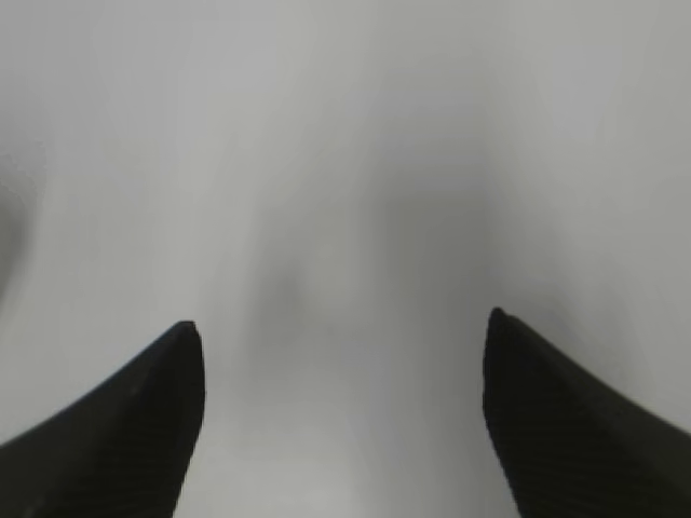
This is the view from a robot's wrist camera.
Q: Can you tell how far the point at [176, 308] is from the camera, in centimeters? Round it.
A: 20 centimeters.
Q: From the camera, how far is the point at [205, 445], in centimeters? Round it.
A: 19 centimeters.
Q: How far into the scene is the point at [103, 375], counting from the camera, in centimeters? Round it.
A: 20 centimeters.
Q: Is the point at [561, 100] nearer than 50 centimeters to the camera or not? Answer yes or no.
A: Yes.
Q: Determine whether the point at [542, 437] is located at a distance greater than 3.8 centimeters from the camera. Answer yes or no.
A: Yes.
